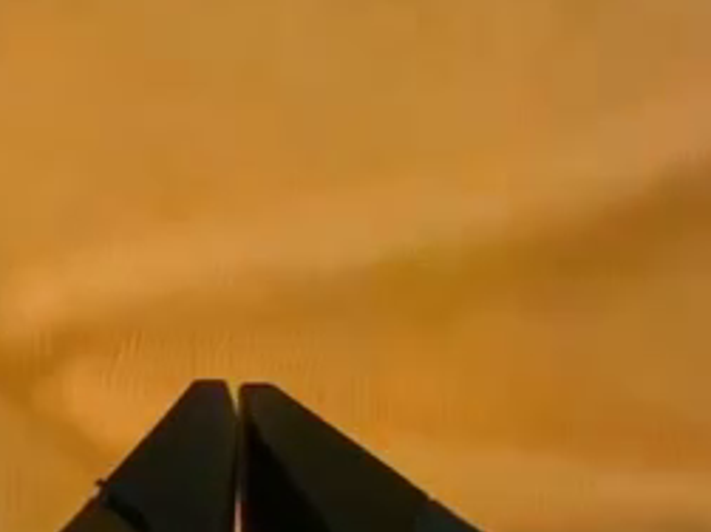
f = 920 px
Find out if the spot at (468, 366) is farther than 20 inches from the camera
no
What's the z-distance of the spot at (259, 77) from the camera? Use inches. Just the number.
8.6
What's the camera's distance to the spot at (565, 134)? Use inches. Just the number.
9.5
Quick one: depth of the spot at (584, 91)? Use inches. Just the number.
9.7
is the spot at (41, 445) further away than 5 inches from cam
yes
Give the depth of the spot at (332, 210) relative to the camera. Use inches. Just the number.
8.5
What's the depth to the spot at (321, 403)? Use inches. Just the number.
8.2
